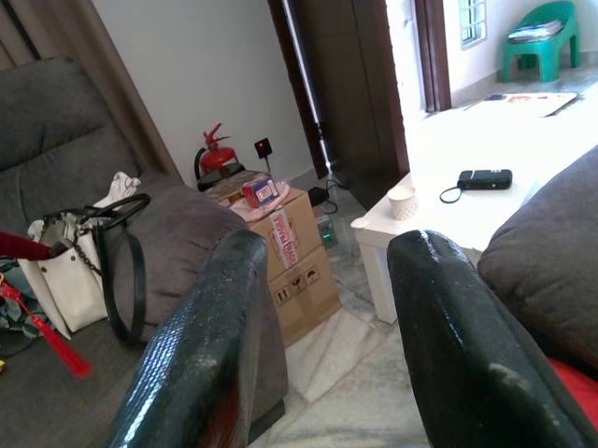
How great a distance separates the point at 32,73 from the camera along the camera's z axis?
0.98 meters

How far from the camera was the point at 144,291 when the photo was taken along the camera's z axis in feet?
2.09

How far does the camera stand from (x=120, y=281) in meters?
0.69

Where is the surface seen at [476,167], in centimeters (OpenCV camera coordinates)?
(46.6, -15.2, 102.0)

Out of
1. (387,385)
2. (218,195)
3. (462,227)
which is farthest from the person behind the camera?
(218,195)

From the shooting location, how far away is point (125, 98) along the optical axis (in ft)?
4.24

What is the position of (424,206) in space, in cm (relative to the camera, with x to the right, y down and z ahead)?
(29.6, -4.2, 92.4)

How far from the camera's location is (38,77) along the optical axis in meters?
0.98

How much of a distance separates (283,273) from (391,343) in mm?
351

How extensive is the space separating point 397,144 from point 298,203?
1.107 feet

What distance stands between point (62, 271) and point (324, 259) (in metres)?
0.66

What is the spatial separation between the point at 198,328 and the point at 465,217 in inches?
34.47

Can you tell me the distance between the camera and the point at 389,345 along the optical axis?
1034mm

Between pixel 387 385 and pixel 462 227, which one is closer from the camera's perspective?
pixel 462 227

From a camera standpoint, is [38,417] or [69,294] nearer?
[38,417]

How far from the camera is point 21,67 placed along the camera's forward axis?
0.99 m

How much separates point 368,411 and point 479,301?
94.6cm

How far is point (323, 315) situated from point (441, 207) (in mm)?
494

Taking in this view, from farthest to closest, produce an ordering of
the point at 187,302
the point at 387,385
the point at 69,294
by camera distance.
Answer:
the point at 387,385, the point at 69,294, the point at 187,302

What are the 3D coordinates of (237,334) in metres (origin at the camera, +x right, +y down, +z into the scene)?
(-0.011, 0.018, 0.061)

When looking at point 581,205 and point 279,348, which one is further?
point 279,348

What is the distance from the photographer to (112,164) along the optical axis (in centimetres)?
102.9

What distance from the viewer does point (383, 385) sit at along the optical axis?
36.99 inches
